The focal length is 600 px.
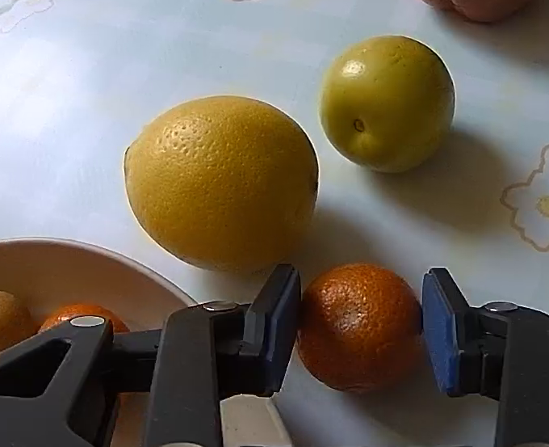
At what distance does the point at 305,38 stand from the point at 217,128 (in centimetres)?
10.4

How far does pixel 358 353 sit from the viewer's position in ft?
0.488

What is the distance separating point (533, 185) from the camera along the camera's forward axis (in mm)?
201

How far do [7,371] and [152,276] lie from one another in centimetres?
9.7

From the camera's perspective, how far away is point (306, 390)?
184mm

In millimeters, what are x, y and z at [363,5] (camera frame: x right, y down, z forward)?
(40, -100, 263)

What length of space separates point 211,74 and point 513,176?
136 mm

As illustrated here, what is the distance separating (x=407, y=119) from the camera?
186mm

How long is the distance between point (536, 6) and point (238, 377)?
0.222m

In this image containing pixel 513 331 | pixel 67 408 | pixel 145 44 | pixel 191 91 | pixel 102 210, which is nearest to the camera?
pixel 67 408

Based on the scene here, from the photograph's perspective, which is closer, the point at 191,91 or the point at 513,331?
the point at 513,331

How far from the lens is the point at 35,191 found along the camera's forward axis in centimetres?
24.6

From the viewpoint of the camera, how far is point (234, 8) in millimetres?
278

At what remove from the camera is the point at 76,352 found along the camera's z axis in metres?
0.090

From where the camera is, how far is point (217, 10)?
0.280 metres

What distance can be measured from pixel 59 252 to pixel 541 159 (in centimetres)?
17.4

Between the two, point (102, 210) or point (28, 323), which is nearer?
point (28, 323)

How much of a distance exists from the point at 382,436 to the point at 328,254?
0.065 m

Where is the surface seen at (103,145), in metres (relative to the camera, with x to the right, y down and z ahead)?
(-0.074, -0.032, 0.250)

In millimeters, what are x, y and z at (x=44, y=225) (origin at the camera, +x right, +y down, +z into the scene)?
(-95, 3, 236)

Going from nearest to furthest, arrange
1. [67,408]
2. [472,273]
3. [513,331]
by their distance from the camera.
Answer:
[67,408]
[513,331]
[472,273]

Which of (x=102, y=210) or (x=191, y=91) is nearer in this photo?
(x=102, y=210)

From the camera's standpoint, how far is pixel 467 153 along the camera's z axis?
0.700 ft
